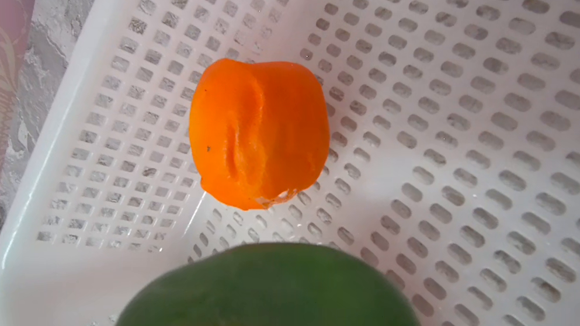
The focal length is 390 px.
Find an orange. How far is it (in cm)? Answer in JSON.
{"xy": [260, 115], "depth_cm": 17.4}
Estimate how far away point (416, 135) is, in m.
0.199
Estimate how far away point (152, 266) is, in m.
0.274
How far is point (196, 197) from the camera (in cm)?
27.0
